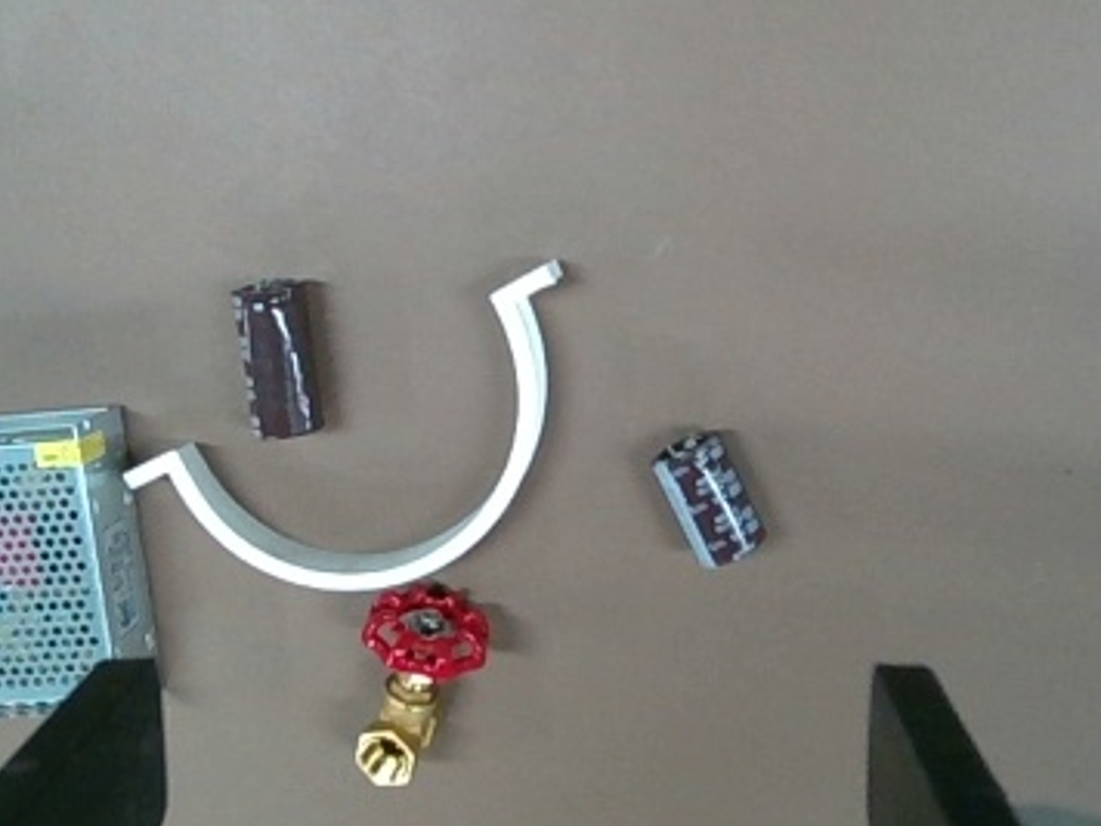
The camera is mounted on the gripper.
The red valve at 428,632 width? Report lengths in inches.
1.9 inches wide.
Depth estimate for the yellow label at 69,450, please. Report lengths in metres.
Estimated at 0.475 metres.
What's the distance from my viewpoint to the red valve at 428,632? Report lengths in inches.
Its depth is about 18.8 inches.
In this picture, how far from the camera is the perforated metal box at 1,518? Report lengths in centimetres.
Depth: 48.2 centimetres.
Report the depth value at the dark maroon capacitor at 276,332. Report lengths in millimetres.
Estimated at 477 millimetres.
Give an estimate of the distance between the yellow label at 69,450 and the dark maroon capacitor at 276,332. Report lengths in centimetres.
It comes to 9.5 centimetres.
